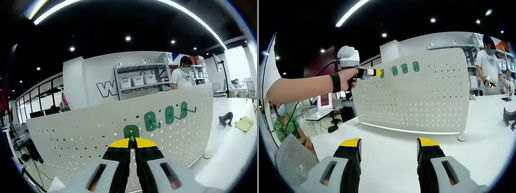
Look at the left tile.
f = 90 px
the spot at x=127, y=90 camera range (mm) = 2569
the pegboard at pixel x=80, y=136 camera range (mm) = 144
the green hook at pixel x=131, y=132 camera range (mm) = 125
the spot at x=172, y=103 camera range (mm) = 182
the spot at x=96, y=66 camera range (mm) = 2437
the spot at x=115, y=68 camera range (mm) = 1902
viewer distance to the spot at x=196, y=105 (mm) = 203
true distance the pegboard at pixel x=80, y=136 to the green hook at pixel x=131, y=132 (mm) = 112
